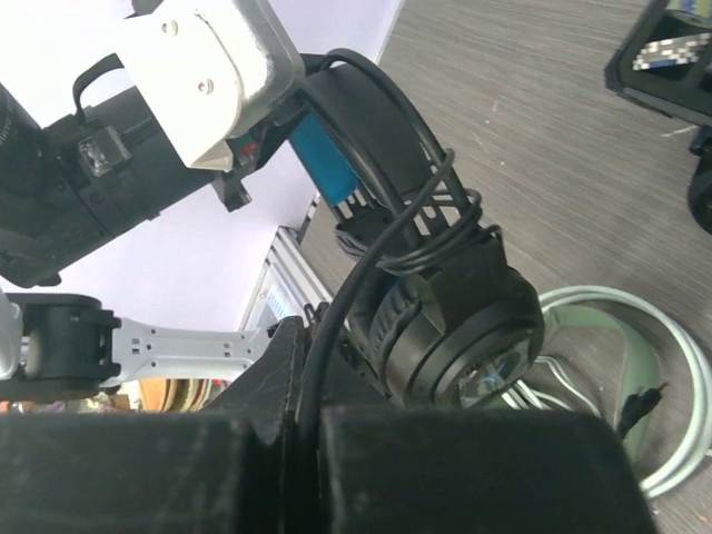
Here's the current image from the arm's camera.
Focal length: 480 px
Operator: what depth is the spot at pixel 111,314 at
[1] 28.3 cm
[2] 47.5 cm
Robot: [2]
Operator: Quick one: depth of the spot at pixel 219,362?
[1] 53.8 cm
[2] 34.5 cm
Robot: [1]
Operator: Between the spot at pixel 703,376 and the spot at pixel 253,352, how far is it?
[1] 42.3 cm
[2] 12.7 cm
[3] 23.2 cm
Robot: [1]
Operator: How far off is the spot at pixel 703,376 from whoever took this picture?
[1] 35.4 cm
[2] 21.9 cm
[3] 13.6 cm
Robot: [1]
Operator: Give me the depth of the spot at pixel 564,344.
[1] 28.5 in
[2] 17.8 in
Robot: [2]
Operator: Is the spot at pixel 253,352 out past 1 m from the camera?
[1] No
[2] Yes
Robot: [1]
